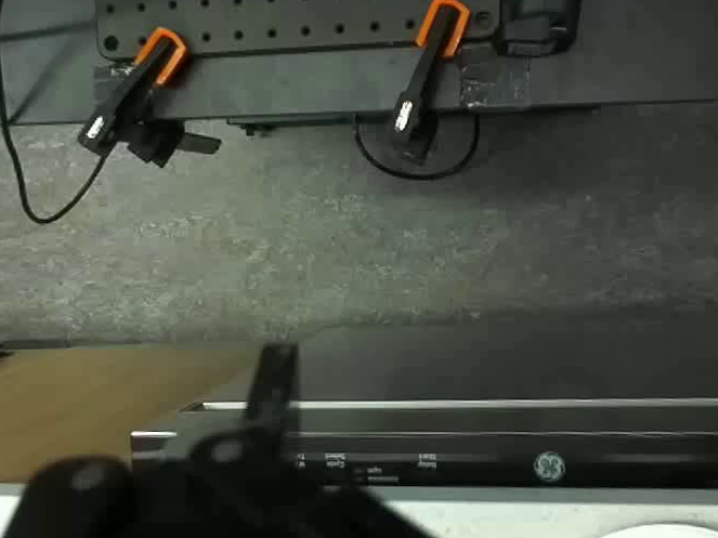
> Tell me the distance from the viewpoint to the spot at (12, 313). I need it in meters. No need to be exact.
1.6 metres.
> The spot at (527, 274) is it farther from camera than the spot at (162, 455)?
Yes.
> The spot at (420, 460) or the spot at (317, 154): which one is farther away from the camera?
The spot at (317, 154).
